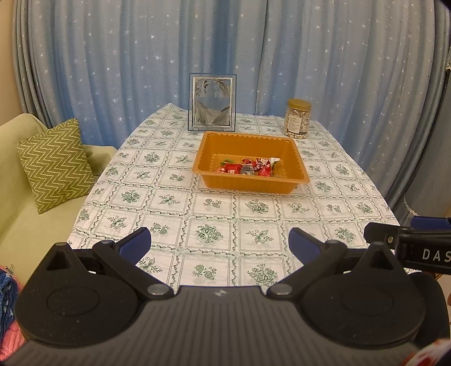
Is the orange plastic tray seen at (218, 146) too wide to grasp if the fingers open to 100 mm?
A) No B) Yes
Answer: B
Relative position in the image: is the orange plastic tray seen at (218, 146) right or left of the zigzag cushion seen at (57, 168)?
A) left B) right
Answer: B
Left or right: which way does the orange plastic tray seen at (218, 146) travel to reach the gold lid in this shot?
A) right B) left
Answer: A
